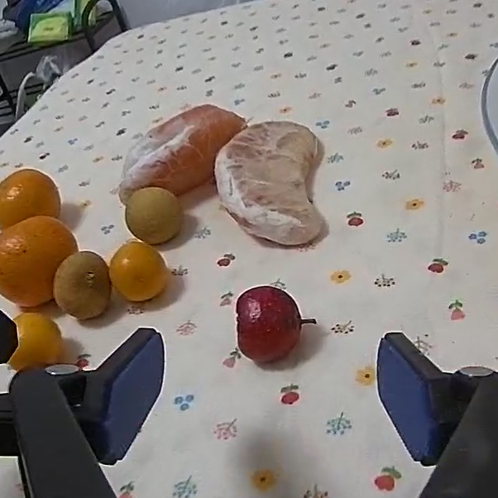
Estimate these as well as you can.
[INFO] closer one (the larger orange at (23, 259), the red fruit at (271, 322)): red fruit
[INFO] the red fruit at (271, 322) width estimate (centimetres): 2.5
